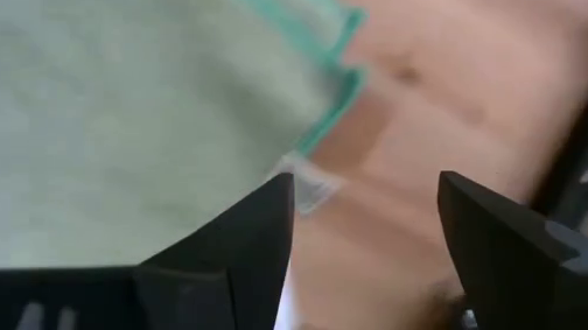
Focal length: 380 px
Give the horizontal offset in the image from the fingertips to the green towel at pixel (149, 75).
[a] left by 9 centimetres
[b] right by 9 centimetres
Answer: a
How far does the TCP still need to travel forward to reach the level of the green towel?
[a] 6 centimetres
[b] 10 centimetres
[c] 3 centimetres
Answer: a
